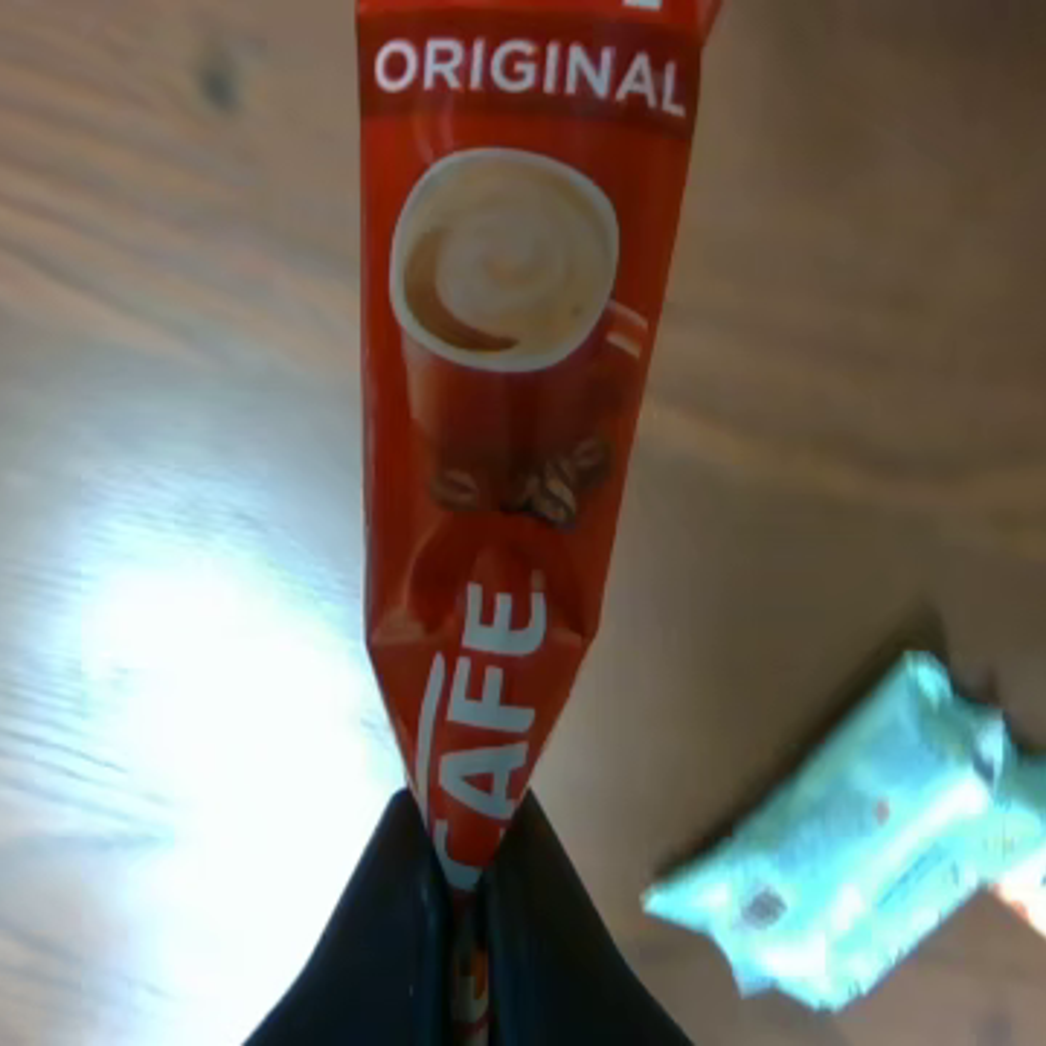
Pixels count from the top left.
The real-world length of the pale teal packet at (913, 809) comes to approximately 12.9 centimetres.
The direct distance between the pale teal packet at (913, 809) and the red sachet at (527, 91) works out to 31.9 centimetres.
